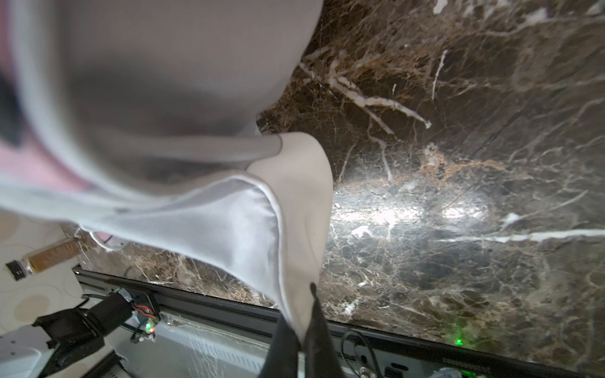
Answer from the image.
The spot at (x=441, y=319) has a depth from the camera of 19.0 centimetres.
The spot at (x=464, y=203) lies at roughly 15.6 centimetres from the camera.
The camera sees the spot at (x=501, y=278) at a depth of 16.0 centimetres.
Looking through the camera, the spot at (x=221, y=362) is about 38.1 centimetres away.
